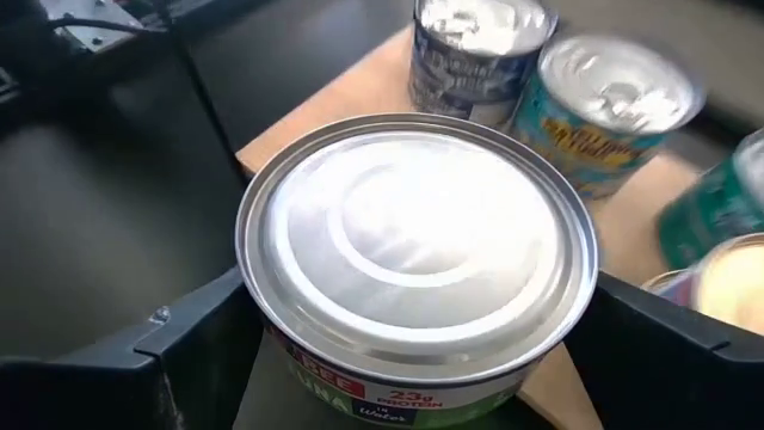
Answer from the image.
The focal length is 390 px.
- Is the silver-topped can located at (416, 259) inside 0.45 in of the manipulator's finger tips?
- nope
